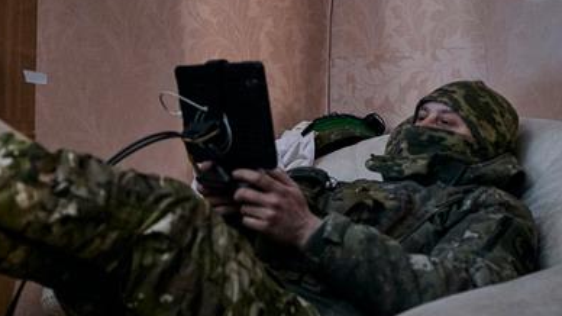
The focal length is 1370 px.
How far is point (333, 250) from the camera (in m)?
2.142
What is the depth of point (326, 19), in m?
3.381
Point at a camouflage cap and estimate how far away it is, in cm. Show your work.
Position in the image: (446, 144)
Edge pixels: (372, 170), (513, 107)
Apparent size = sqrt((513 - 372)^2 + (170 - 107)^2) = 154 px
Real size: about 28.4 cm
Depth = focal length * real size / apparent size = 1370 * 28.4 / 154 = 252.6 cm
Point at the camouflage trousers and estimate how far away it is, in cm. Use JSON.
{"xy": [138, 279], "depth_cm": 176.9}
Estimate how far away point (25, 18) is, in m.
2.681
